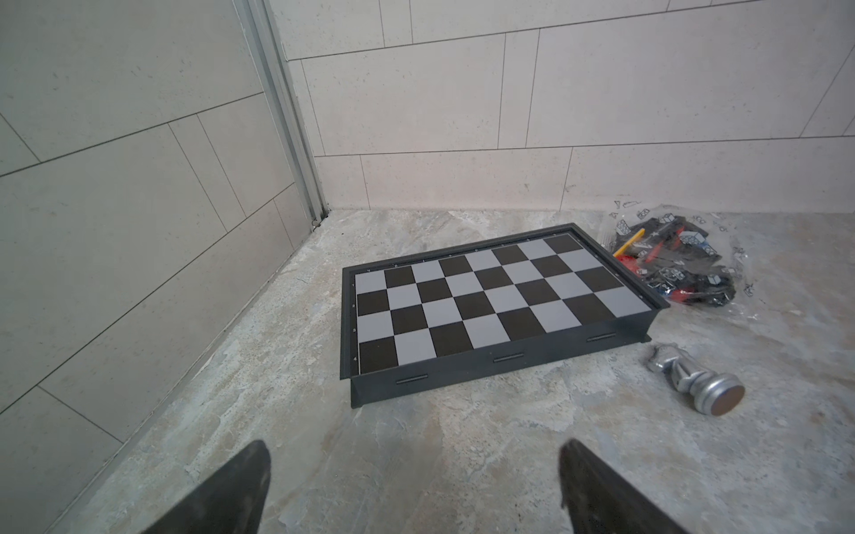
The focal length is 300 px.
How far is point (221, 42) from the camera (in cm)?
35.8
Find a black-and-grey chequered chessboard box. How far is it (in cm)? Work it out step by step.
Pixel: (467, 312)
Opposite edges: (341, 339), (631, 273)
Span in the image = √((631 - 341)² + (339 - 273)²) = 297 px
Physical span ≈ 24.6 cm
Distance = focal length · physical span / span in the image = 300 · 24.6 / 297 = 24.8 cm
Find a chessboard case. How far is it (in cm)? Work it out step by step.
Pixel: (482, 362)
Opposite edges: (340, 340), (633, 273)
Span in the image = √((633 - 340)² + (340 - 273)²) = 301 px
Physical span ≈ 24.8 cm
Distance = focal length · physical span / span in the image = 300 · 24.8 / 301 = 24.7 cm
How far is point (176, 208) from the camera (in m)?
0.322
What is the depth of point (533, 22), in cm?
33.9
